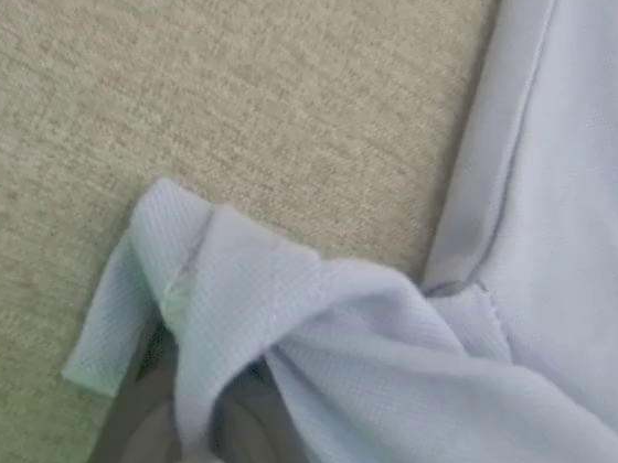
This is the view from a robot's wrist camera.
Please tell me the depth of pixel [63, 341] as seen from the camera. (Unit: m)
I'd estimate 0.09m.
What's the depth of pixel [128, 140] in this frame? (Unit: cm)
Close to 9cm.
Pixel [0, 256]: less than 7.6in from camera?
yes
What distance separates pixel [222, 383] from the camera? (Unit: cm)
Its depth is about 8cm.
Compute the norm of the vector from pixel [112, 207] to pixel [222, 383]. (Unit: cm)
That's roughly 4cm.
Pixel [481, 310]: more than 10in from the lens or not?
no
